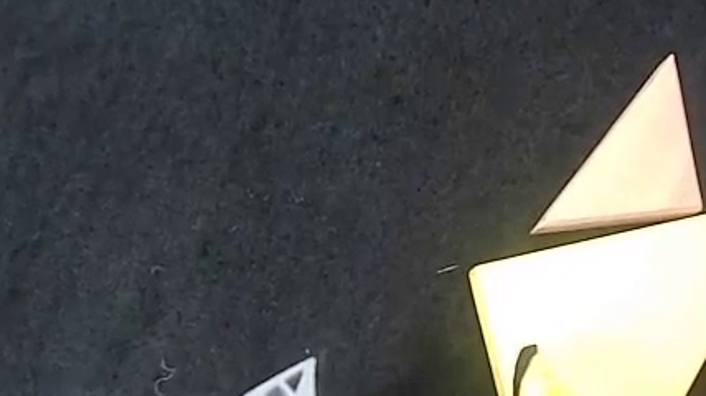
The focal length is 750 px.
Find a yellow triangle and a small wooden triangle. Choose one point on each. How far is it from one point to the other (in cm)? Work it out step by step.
Yellow triangle: at (630, 302), depth ≈ 14.8 cm
Small wooden triangle: at (634, 170), depth ≈ 16.0 cm
Gap across the image ≈ 2.8 cm
Depth gap = 16.0 - 14.8 = 1.2 cm
Distance = √(gap across the image² + depth gap²) = √(2.8² + 1.2²) = 3.0 cm
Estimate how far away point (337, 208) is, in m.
0.156
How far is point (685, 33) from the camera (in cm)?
16.5
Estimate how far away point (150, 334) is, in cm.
15.0
